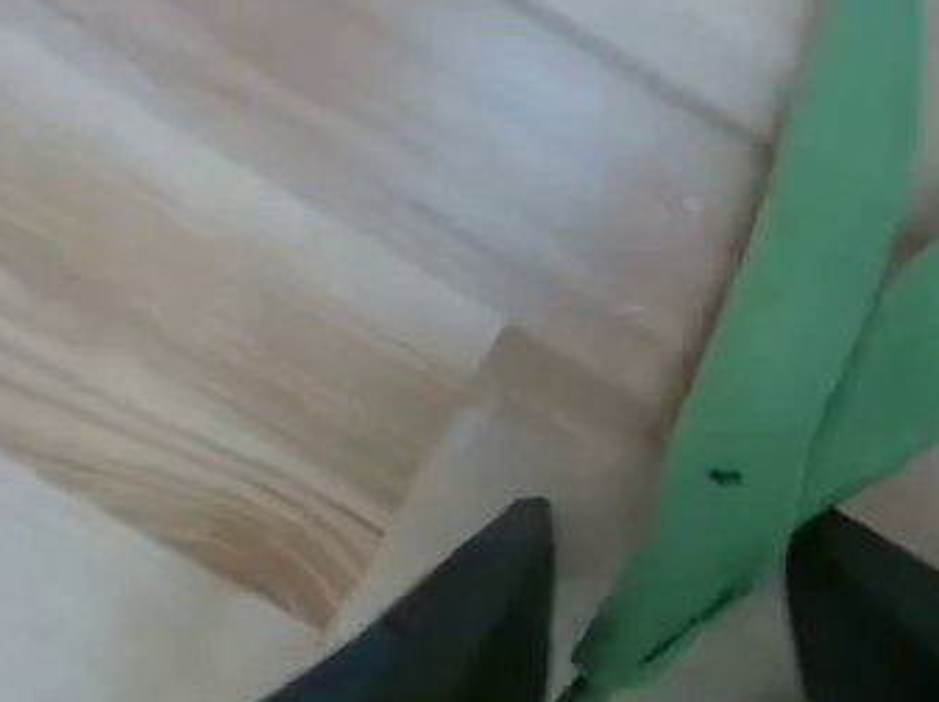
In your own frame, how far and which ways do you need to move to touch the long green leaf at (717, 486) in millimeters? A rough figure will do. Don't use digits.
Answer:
Right by five millimetres, up by ten millimetres, back by four millimetres
